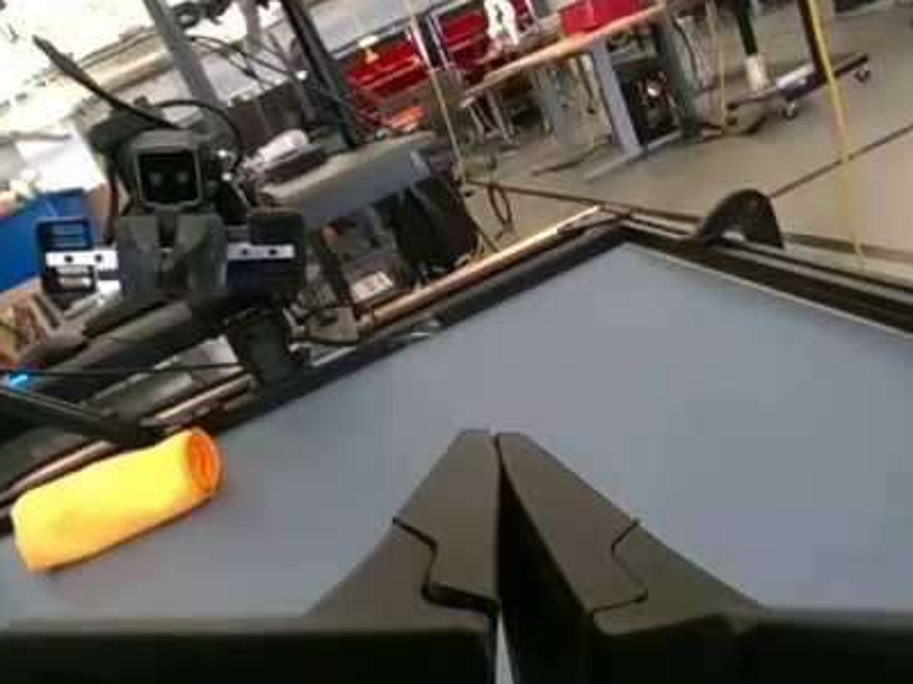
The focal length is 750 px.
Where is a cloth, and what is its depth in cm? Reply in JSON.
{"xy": [149, 484], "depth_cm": 58.0}
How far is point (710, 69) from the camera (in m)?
3.919
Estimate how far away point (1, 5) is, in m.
3.442
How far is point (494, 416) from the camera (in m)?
0.543
